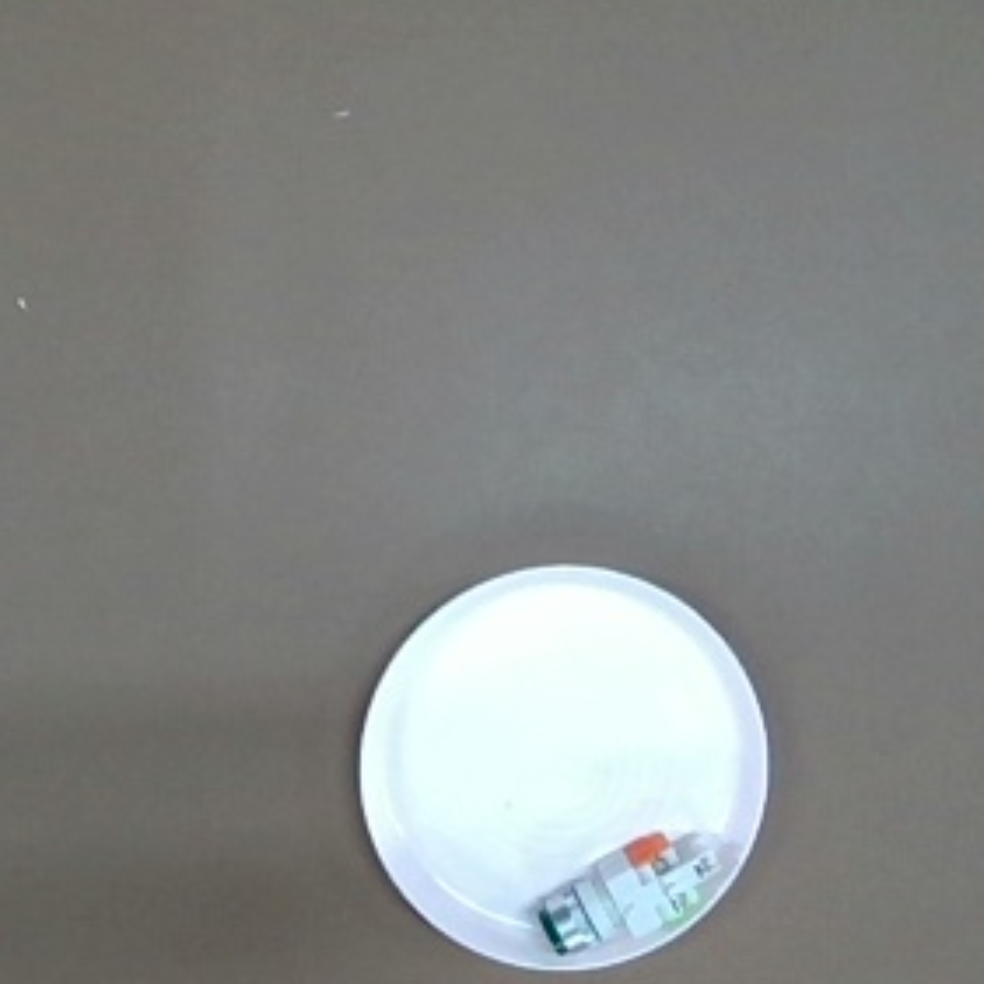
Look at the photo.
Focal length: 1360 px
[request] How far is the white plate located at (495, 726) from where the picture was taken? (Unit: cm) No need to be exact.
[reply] 63 centimetres
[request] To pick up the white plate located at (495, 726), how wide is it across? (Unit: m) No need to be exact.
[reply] 0.19 metres
